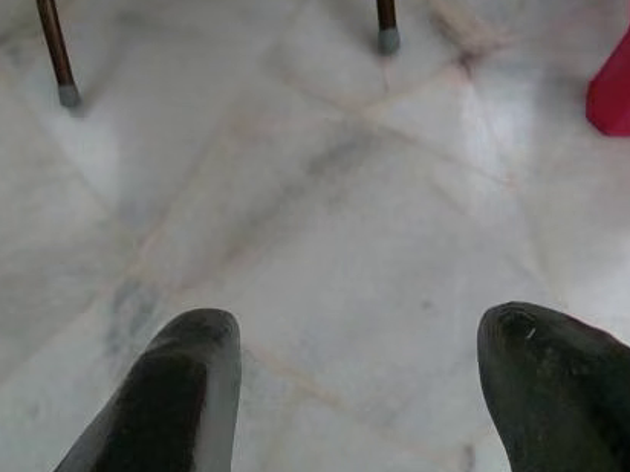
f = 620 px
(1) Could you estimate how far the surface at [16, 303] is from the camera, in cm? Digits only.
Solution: 76.3
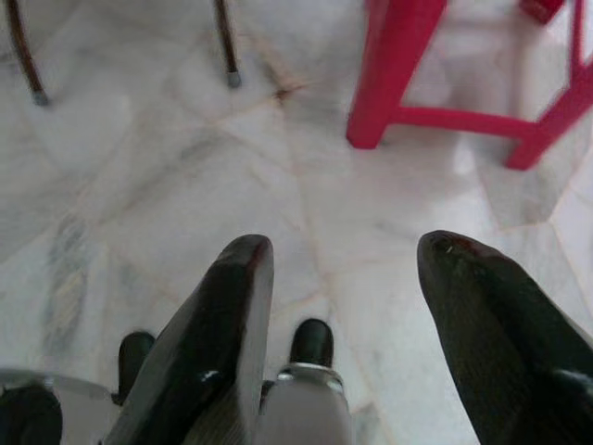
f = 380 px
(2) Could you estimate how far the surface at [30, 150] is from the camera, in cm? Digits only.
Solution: 80.5
